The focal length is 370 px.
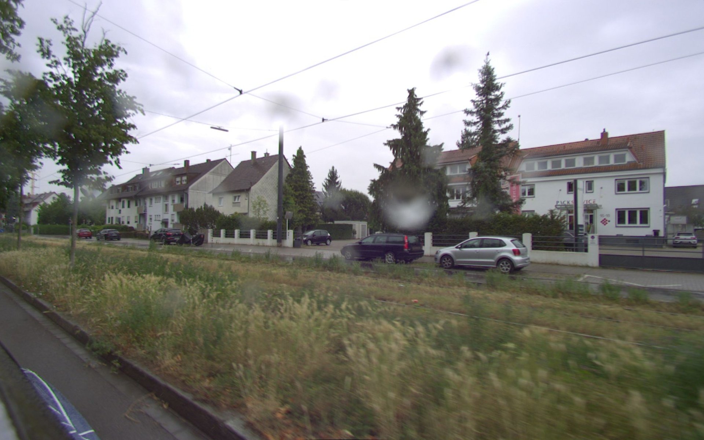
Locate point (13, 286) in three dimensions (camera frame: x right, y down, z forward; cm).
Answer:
(-816, 162, 896)

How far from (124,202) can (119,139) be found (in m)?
64.2

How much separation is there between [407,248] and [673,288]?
9.51 metres

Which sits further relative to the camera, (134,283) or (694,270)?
(694,270)

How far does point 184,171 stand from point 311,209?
91.9 feet

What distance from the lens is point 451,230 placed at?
21.6 metres

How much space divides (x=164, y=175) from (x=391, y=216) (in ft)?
181

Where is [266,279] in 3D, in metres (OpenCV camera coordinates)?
(-2.50, 1.85, 11.36)

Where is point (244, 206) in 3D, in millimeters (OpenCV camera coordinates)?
(-11998, -1355, 43023)

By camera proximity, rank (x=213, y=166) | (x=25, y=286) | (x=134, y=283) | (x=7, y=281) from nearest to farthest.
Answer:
(x=134, y=283)
(x=25, y=286)
(x=7, y=281)
(x=213, y=166)

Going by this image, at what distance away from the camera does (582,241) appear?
662 inches

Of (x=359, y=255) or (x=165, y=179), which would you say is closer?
(x=359, y=255)

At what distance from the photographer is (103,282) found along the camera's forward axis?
680 centimetres

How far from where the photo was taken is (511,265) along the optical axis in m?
14.3

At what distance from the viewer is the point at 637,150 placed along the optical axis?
37.3 m

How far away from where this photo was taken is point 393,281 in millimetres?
11721

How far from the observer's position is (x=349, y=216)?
73.3m

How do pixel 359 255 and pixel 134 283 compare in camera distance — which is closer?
pixel 134 283

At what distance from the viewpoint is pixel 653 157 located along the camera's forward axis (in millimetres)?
35603

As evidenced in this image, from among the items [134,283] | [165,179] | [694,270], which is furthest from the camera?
[165,179]

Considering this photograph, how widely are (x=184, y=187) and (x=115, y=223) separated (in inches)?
930

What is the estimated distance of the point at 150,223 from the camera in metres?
59.9

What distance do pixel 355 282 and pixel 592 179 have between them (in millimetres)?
36621
